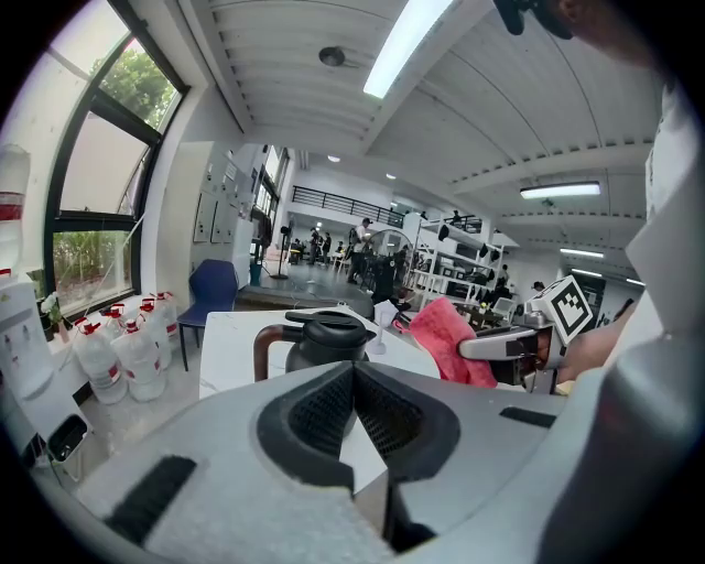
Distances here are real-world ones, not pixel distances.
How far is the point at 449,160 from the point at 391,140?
100.7 centimetres

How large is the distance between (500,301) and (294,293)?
4216 millimetres

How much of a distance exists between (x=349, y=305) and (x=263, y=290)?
1.431 meters

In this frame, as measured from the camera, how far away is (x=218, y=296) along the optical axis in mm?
1219

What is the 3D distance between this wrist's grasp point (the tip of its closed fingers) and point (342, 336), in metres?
0.089

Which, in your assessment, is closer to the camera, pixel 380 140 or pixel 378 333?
pixel 378 333

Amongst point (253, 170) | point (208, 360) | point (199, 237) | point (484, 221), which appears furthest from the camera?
point (484, 221)

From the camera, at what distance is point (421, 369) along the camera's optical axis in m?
0.493

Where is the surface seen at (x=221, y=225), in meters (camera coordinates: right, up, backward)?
(-1.401, 0.590, -1.469)

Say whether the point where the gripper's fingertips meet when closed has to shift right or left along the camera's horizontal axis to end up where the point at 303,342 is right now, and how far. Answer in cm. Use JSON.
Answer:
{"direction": "left", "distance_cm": 7.1}

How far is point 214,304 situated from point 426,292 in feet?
8.937

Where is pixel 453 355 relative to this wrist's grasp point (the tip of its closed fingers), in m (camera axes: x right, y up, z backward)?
(0.130, -0.050, -0.085)

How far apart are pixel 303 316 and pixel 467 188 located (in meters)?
3.604

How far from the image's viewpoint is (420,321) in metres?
0.234

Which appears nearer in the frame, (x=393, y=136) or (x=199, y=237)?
(x=199, y=237)

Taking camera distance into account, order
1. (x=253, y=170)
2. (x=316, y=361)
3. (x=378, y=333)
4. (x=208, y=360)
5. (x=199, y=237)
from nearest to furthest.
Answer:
1. (x=316, y=361)
2. (x=208, y=360)
3. (x=378, y=333)
4. (x=199, y=237)
5. (x=253, y=170)

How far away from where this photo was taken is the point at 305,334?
7.92 inches

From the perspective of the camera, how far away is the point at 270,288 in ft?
8.677

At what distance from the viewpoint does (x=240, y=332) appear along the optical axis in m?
0.486

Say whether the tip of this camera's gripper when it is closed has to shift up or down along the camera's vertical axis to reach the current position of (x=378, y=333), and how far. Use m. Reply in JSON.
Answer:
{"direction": "down", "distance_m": 0.136}

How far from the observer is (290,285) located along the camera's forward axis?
9.970 feet

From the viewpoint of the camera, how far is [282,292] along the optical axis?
2584mm

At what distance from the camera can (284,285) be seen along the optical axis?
297.0 cm

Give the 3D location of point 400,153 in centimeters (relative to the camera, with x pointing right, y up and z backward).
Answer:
(80.3, 211.3, -232.0)

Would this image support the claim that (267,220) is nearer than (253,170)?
No

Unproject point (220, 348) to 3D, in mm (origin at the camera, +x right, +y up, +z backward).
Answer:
(-372, -195, -378)

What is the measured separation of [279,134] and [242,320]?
9.650 feet
